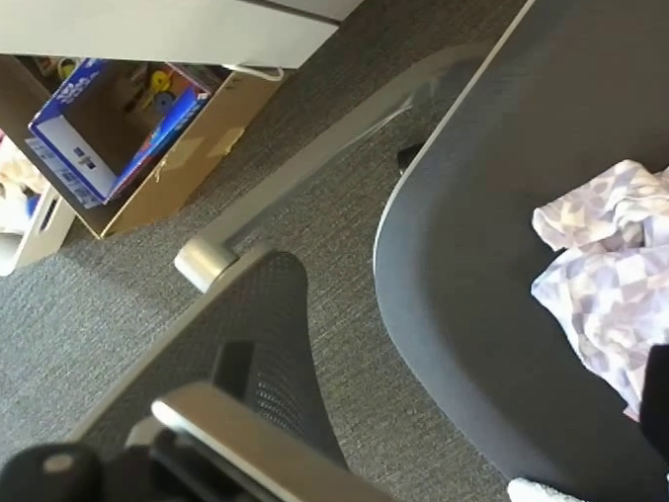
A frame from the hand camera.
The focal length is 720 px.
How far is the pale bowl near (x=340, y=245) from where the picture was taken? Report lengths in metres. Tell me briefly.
This photo doesn't show any pale bowl.

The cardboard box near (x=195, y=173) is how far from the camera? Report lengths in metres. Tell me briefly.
Its depth is about 1.26 meters.

